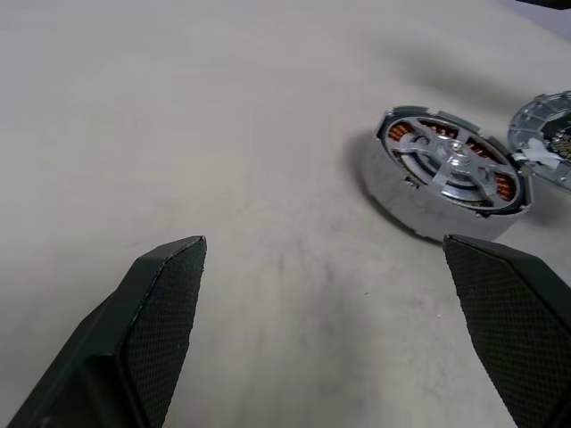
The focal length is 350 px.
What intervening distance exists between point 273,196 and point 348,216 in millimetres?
41

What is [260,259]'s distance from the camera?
0.155 meters

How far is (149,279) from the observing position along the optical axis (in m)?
0.068

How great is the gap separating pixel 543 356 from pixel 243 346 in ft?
0.303

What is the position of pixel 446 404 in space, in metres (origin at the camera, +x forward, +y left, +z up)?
(0.131, -0.062, -0.072)

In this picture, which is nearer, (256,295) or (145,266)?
(145,266)

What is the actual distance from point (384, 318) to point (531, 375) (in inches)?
3.31

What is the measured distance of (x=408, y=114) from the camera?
8.39 inches

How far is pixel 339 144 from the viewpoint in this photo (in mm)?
225

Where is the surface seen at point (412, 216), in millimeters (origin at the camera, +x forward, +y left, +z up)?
(179, -66, 0)

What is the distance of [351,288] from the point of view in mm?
156

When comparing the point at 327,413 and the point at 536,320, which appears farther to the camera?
the point at 327,413

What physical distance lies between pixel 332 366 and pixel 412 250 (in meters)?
0.081

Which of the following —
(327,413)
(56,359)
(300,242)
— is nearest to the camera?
(56,359)

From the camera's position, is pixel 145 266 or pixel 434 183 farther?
pixel 434 183

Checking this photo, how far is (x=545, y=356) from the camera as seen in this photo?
0.062m

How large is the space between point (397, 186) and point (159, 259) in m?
0.136

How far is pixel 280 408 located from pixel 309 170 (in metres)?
0.127

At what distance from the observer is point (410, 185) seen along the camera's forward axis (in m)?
0.172

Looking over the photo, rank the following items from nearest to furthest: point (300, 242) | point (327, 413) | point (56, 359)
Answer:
point (56, 359)
point (327, 413)
point (300, 242)

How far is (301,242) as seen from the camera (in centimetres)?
16.6

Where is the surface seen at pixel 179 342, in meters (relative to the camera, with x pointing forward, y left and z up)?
(0.079, 0.024, -0.029)

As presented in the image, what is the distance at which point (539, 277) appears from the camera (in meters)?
0.069
